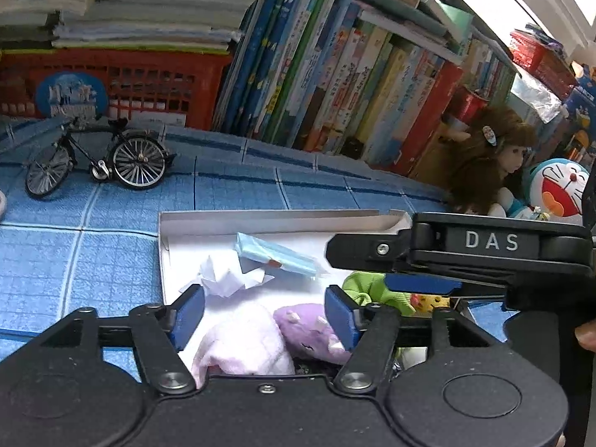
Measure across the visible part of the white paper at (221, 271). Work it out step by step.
Actual span ≈ 3.6 cm
Edges: (214, 253), (230, 295)
Span in the image = √((230 - 214)² + (295 - 253)²) = 45 px
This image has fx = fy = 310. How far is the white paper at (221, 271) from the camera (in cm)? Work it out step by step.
Depth = focal length × actual span / span in the image = 310 × 3.6 / 45 = 24.8 cm
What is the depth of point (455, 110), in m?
0.47
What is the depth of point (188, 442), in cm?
4.2
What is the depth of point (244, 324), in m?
0.19
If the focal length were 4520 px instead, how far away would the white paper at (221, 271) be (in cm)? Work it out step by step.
Depth = focal length × actual span / span in the image = 4520 × 3.6 / 45 = 361.6 cm
